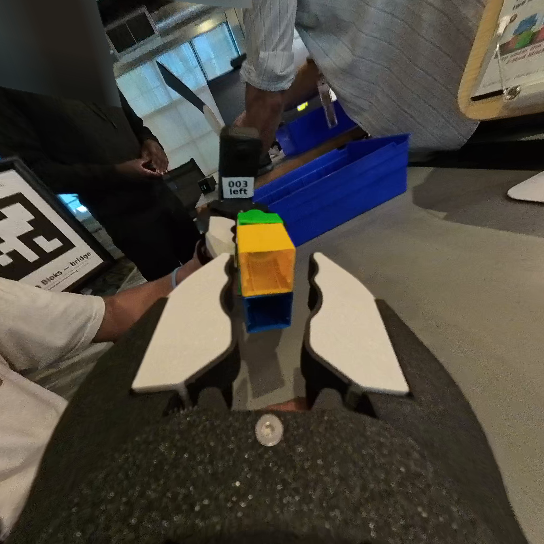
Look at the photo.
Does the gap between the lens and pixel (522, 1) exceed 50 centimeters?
Nope.
